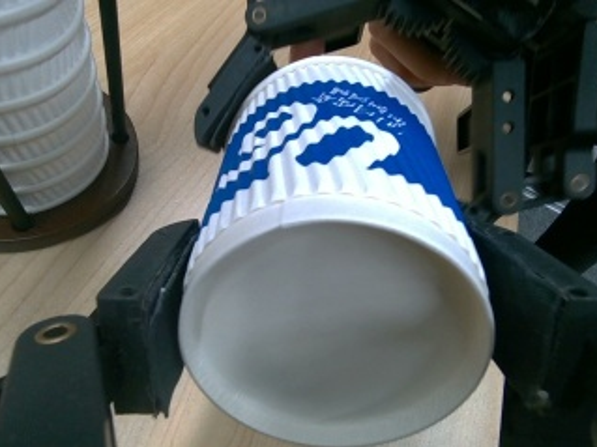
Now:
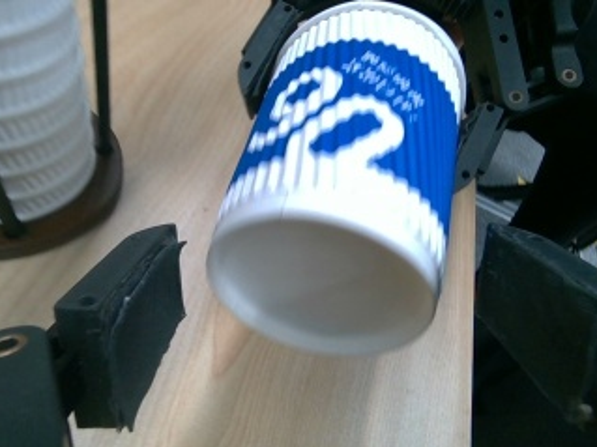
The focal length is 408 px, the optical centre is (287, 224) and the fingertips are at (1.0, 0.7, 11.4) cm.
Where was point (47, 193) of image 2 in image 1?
[56, 185]
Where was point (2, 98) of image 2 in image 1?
out of view
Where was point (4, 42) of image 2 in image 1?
out of view
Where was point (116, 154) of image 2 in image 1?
[132, 142]
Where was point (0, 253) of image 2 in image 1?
[9, 246]
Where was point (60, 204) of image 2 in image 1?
[71, 196]
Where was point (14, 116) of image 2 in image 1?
[12, 108]
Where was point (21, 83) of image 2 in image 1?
[17, 72]
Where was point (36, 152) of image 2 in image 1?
[40, 144]
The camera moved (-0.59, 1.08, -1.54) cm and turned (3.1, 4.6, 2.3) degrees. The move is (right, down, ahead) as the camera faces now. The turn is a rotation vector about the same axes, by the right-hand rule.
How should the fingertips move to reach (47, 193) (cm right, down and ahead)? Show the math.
In image 1: (56, 185)
Lens distortion: small
With the camera's turn undone = (56, 185) rotated by (-3.1, -4.6, -2.3) degrees = (10, 216)
Shift in x = 10 - 47 = -37 px
Pixels from centre = 10 - 287 = -277 px
Depth = (focal length · move right - pixels from centre · move ahead) / shift = (408 · (-0.59) - (-277) · (-1.54)) / (-37) = (-240.72 - 426.58) / (-37) = -667.3 / (-37) = 18.0 cm
Right of the camera = (x - centre x) · depth / focal length = (47 - 287) · 18.0 / 408 = -10.6 cm
Down from the camera = (y - centre y) · depth / focal length = (193 - 224) · 18.0 / 408 = -1.4 cm
From the fingertips = (right, down, depth) - fingertips = (-10.6, -1.4, 18.0) - (1.0, 0.7, 11.4) = (-11.6, -2.1, 6.6) cm
Between the fingers? no
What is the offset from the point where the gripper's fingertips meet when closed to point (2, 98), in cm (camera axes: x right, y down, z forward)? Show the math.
In image 1: out of view, so can't triangulate
Depth ≈ 13.7 cm
Right of the camera = (x - centre x) · depth / focal length = (2 - 287) · 13.7 / 408 = -9.6 cm
Down from the camera = (y - centre y) · depth / focal length = (98 - 224) · 13.7 / 408 = -4.2 cm
From the fingertips = (right, down, depth) - fingertips = (-9.6, -4.2, 13.7) - (1.0, 0.7, 11.4) = (-10.6, -4.9, 2.3) cm
Between the fingers? no
